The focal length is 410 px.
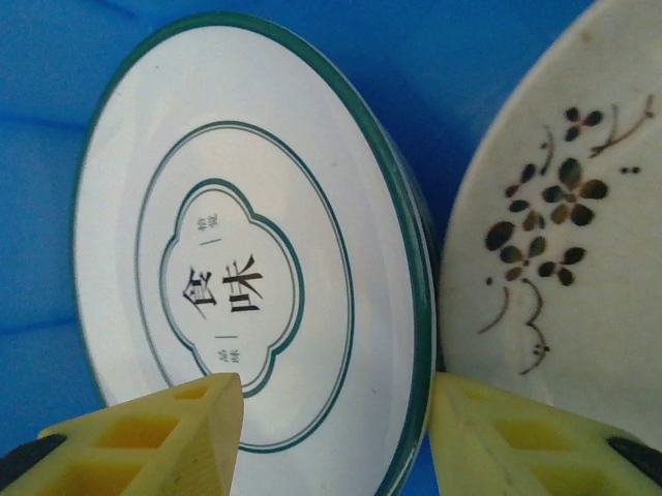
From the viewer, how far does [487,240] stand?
3.75 inches

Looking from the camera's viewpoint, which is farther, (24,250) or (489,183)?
(24,250)

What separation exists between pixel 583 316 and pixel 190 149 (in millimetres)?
130

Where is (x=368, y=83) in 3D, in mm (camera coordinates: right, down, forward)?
(13, -56, 138)

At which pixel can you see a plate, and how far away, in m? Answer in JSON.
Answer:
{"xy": [248, 238], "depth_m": 0.134}

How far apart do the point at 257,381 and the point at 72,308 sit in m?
0.121

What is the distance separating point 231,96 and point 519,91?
0.083 metres

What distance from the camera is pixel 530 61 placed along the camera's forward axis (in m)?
0.109

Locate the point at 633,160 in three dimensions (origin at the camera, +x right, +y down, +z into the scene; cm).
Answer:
(6.3, -1.8, 8.3)

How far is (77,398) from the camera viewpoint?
208 millimetres

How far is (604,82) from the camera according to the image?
80 mm

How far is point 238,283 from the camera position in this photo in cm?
14.0

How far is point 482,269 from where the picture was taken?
0.097m

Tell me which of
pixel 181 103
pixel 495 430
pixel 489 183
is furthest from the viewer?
pixel 181 103

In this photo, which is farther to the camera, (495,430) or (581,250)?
(581,250)

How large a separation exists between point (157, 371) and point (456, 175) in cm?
14.5

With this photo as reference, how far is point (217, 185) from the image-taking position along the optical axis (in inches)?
5.49

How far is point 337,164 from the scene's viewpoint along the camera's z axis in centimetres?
10.8
